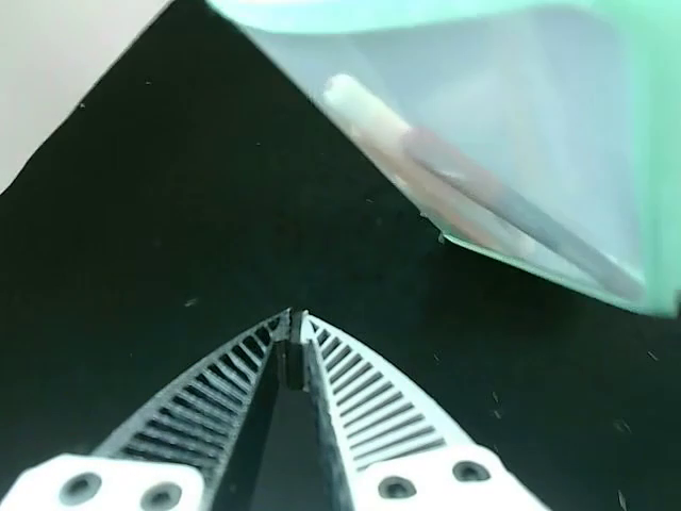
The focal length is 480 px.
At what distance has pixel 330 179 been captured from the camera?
1.136 ft

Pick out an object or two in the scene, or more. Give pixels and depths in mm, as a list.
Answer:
- black cloth-covered desk [150, 244]: 388 mm

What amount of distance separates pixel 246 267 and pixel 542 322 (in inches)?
7.96

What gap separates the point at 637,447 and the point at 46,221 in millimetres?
475

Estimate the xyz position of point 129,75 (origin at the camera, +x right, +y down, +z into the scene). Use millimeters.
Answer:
(-192, -165, 439)

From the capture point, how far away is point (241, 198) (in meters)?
0.368

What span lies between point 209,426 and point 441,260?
232 millimetres

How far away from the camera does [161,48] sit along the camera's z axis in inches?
17.09

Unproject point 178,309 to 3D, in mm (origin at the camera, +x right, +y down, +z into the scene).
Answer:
(-123, 40, 364)

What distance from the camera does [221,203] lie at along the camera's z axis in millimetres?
373

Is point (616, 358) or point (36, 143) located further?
point (36, 143)

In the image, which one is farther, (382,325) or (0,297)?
(0,297)

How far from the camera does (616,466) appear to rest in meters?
0.250

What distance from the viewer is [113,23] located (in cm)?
42.7

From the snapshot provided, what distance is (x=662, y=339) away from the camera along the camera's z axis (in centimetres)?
25.7

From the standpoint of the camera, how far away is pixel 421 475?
0.075 m

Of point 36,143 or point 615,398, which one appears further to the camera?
point 36,143

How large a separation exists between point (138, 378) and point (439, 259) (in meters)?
0.238
